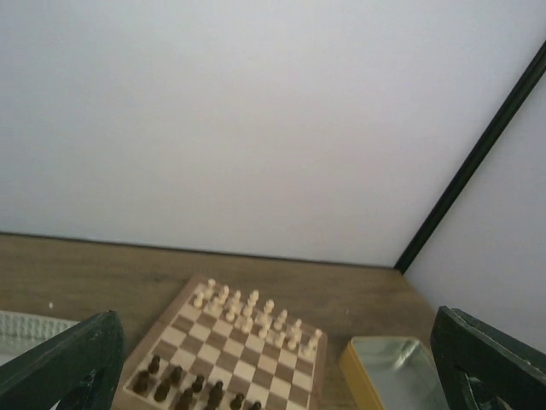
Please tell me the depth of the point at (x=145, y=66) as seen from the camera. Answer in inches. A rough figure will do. 22
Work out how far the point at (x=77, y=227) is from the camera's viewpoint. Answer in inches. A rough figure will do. 26
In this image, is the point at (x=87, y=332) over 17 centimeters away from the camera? No
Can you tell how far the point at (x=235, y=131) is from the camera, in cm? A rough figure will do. 67
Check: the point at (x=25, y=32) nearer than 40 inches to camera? Yes
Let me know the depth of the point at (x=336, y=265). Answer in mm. 948
